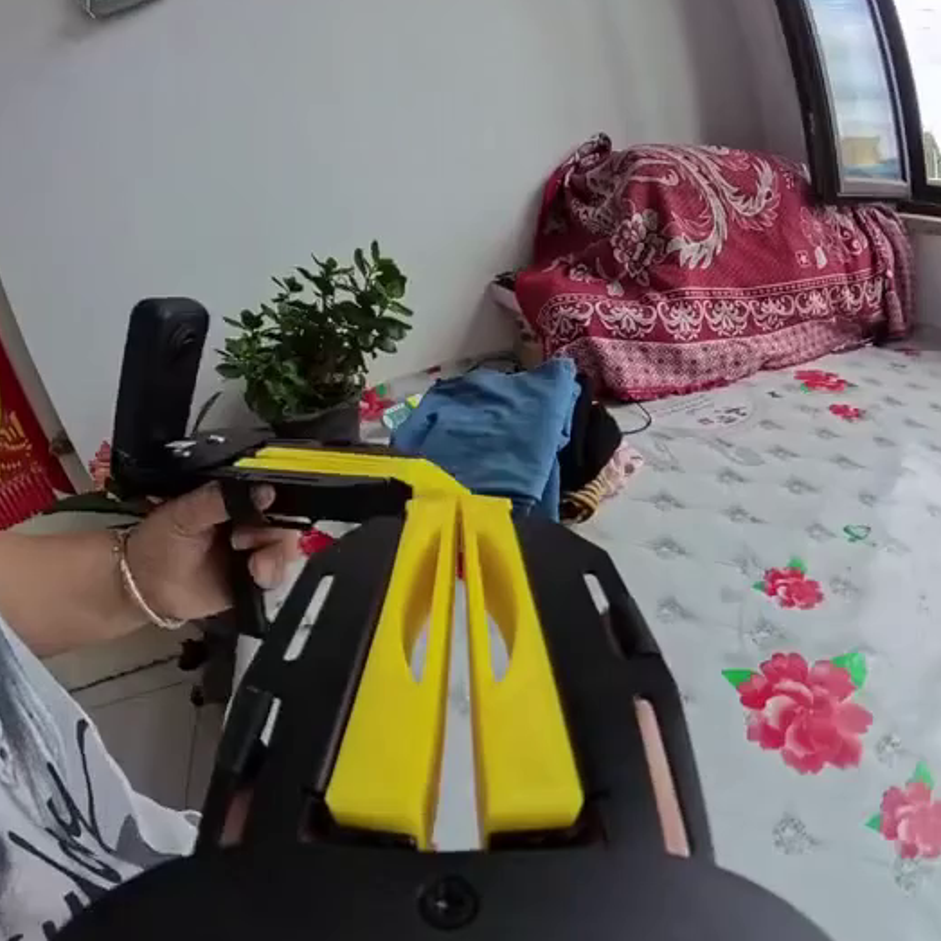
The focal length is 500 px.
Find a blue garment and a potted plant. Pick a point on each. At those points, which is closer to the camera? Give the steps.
Blue garment: at (495, 432), depth ≈ 63.9 cm
Potted plant: at (297, 360), depth ≈ 87.6 cm
Depths: 63.9 < 87.6
Answer: blue garment
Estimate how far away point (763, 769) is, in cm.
32.3
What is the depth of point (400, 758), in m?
0.065
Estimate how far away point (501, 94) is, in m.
1.023
